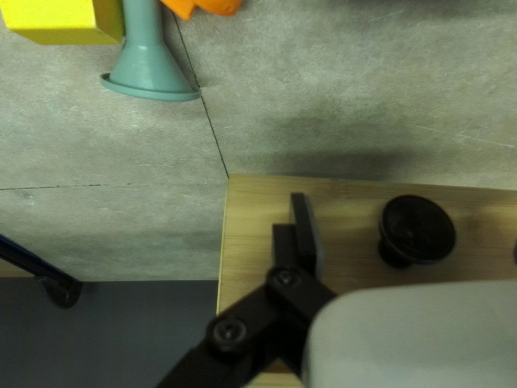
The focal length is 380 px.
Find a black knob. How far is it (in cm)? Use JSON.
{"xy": [418, 230], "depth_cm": 15.7}
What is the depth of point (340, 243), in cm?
17.3
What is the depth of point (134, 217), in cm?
42.3
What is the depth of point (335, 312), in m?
0.078
